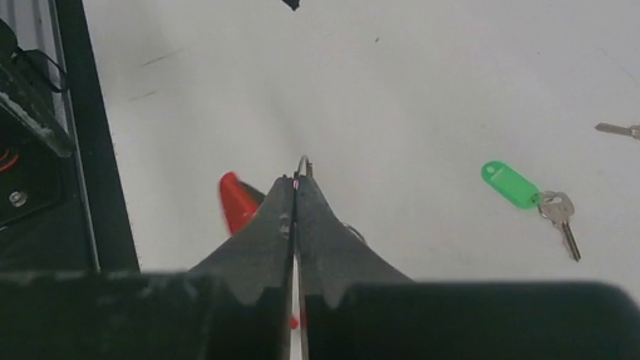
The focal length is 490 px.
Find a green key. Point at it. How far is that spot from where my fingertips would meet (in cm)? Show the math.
Where the fingertips would meet: pixel (295, 191), depth ≈ 14.9 cm
Green key: pixel (520, 192), depth ≈ 37.1 cm
Forward = object depth − fingertip depth = 37.1 − 14.9 = 22.2 cm
Right of the fingertips ≈ 16.9 cm
Down from the fingertips ≈ 2.8 cm
Distance = √(forward² + right² + down²) = √(22.2² + 16.9² + 2.8²) = 28.0 cm
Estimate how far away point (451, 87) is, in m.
0.437
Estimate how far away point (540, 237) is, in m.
0.355
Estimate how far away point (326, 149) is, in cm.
41.8
